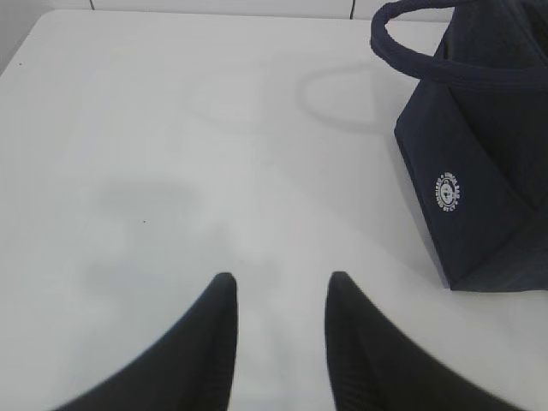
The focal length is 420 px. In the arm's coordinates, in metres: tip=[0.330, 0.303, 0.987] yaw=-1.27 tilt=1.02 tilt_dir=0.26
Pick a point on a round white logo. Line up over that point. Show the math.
Round white logo: pixel (449, 191)
Going straight down, the gripper lands at: (259, 409)
Error right in the image ≈ 0.118 m
Error up in the image ≈ 0.120 m
Image right, in the arm's axes = (cos(yaw), sin(yaw)) = (cos(-1.27), sin(-1.27)) = (0.296, -0.955)
Image up, in the arm's axes = (-sin(yaw), cos(yaw)) = (0.955, 0.296)
Move = error right * image right + error up * image up = 0.118 * (0.296, -0.955) + 0.120 * (0.955, 0.296) = (0.150, -0.077) m
Target = tip + move = (0.330, 0.303) + (0.150, -0.077) = (0.480, 0.226) m
Length of the move = sqrt(0.150^2 + (-0.077)^2) = 0.169 m
Lined up already (within 0.02 m)? 0.169 >= 0.02, so no
